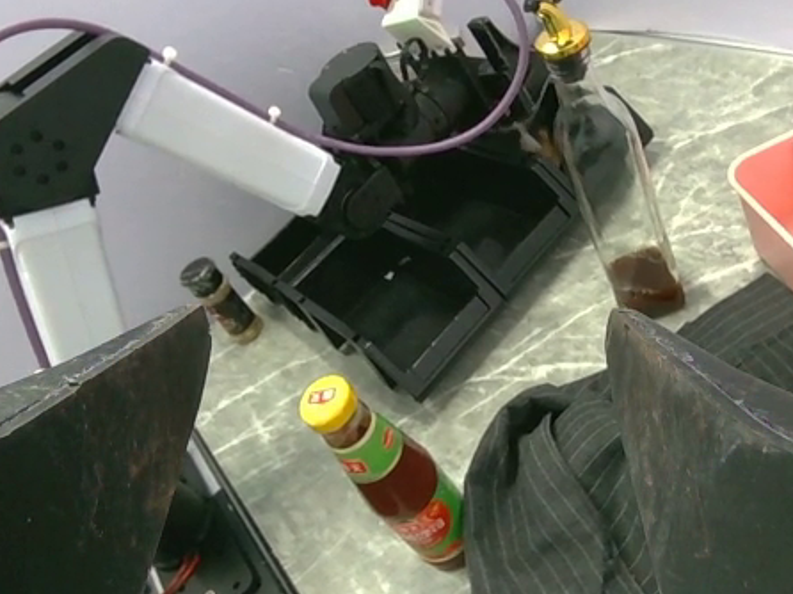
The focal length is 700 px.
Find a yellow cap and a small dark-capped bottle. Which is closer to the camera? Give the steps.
Yellow cap: at (329, 402), depth ≈ 40.4 cm
Small dark-capped bottle: at (203, 278), depth ≈ 73.7 cm
Comparison: 40.4 < 73.7
Answer: yellow cap
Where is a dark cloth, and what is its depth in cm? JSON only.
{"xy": [566, 593], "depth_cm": 42.3}
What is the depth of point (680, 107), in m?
0.764
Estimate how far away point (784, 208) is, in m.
0.580
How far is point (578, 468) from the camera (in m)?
0.457
